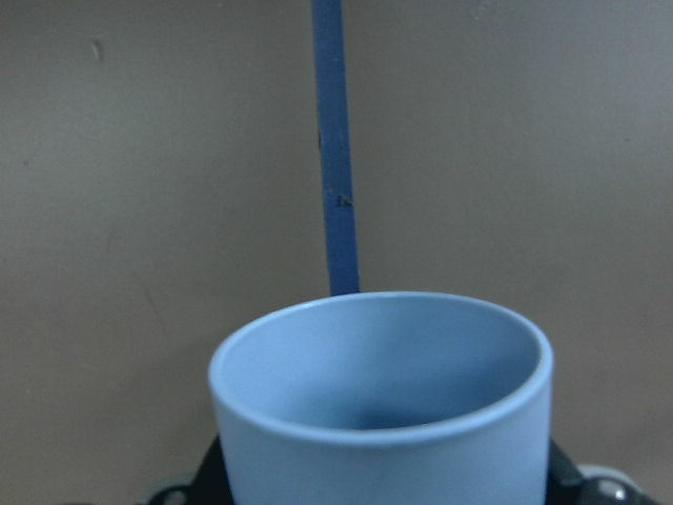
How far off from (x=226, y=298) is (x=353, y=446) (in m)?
0.084

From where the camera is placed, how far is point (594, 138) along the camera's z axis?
0.575 feet

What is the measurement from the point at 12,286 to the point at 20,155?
0.041 m

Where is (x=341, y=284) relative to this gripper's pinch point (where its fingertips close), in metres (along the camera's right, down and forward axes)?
(-0.011, -0.048, 0.004)

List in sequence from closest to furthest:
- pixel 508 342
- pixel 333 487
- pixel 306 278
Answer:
pixel 333 487, pixel 508 342, pixel 306 278

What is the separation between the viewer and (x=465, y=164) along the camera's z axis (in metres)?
0.169

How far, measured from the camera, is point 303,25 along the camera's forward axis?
0.162 meters

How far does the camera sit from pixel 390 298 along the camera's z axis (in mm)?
149

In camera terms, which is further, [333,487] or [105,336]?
[105,336]

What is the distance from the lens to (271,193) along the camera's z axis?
0.161 meters

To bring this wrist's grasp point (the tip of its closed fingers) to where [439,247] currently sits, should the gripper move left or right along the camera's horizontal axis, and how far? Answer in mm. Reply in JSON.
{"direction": "right", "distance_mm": 23}

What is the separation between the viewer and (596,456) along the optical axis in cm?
17.6

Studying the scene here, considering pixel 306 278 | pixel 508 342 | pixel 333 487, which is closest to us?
pixel 333 487

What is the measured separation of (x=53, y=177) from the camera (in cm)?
15.3

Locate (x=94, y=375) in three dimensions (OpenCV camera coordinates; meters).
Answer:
(-0.077, 0.038, 0.154)

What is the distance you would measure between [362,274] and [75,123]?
103 millimetres

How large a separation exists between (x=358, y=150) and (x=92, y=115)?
0.281 ft

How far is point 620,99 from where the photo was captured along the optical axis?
0.579ft

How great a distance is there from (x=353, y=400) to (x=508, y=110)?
11.2cm

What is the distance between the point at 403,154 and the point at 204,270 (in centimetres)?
7.7

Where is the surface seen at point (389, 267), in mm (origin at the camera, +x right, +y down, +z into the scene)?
(18, 5, 166)

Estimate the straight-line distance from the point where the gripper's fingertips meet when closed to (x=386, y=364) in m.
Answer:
0.031

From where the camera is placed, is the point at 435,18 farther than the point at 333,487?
Yes

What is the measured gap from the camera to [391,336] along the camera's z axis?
0.472ft

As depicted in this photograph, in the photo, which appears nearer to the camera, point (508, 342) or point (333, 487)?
point (333, 487)

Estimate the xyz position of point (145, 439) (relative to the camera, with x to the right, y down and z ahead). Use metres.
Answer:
(-0.061, 0.059, 0.156)
